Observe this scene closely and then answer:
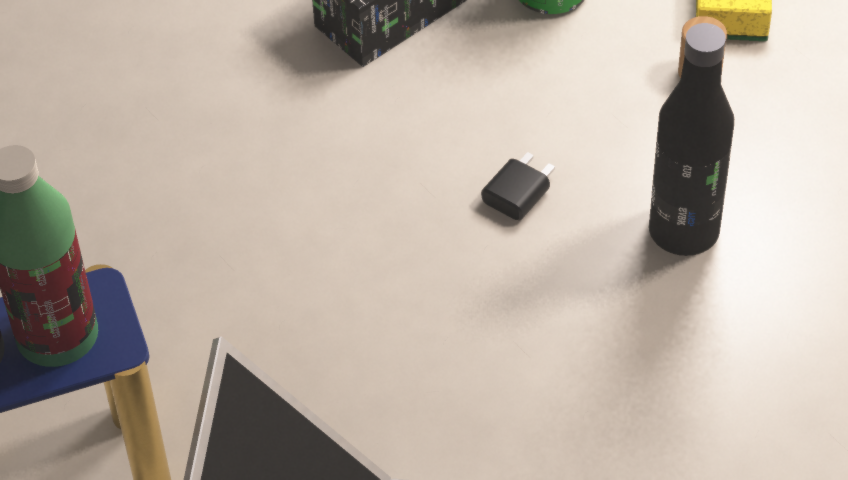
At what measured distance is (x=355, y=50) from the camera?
6.411ft

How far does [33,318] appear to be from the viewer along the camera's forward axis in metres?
1.501

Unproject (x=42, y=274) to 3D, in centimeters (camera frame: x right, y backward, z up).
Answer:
(-25.5, -146.5, -2.3)

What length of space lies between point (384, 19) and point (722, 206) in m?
0.355

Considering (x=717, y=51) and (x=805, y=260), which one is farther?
(x=805, y=260)

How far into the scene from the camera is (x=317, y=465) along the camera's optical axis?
160.6cm

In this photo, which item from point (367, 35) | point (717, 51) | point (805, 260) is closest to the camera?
point (717, 51)

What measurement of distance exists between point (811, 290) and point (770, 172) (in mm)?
129

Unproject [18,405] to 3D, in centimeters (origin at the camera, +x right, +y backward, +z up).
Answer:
(-28.4, -153.2, -11.6)

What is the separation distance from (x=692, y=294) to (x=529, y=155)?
19.3 centimetres

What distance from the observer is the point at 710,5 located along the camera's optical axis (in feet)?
6.384

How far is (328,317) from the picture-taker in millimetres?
1791

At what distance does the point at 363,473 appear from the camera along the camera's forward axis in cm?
165.1

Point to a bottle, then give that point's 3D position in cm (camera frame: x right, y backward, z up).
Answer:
(693, 150), at (21.1, -171.7, 7.0)

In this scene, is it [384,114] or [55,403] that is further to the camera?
[384,114]

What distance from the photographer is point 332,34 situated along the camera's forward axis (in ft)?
6.475

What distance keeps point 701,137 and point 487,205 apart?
22.8 cm

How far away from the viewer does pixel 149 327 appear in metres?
1.788
